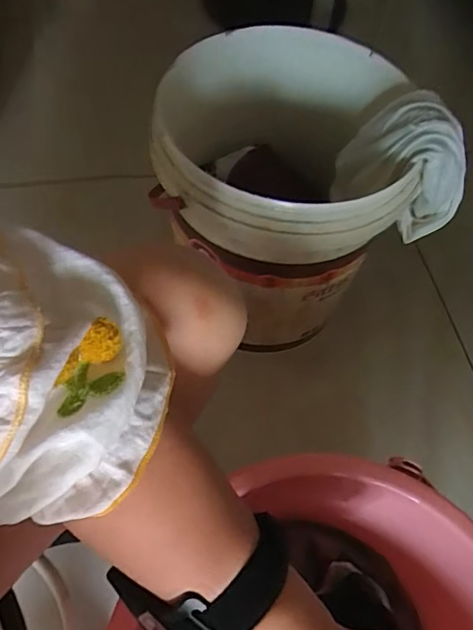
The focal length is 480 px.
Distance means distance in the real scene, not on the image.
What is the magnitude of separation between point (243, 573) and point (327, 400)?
71.0cm

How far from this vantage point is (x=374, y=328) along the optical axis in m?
0.936

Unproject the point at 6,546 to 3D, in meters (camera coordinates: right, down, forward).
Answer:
(-0.170, 0.171, 0.359)

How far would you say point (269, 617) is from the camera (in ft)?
0.728

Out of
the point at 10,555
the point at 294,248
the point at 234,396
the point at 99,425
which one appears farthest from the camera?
the point at 234,396

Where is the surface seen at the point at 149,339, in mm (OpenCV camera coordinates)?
(-47, 13, 263)

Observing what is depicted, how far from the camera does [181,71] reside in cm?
56.7

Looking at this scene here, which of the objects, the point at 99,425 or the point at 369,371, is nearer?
the point at 99,425

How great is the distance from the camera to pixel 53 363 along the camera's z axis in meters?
0.191

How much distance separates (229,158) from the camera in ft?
2.297

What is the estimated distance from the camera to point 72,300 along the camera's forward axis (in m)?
0.223

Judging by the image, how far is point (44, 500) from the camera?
0.207 m

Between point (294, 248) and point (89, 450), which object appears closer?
point (89, 450)

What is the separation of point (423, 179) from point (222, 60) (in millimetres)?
280

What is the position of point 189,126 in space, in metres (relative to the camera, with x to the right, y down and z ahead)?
(-0.063, -0.252, 0.650)

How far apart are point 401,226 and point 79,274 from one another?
1.635ft

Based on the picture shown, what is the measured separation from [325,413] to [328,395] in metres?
0.034

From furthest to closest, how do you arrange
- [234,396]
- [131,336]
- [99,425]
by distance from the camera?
[234,396], [131,336], [99,425]

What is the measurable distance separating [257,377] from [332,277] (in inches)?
14.00

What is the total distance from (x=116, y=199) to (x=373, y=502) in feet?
2.950

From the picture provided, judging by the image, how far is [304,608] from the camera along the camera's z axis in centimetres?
23.4

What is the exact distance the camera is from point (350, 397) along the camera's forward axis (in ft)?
2.986

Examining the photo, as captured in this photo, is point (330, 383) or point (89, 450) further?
point (330, 383)
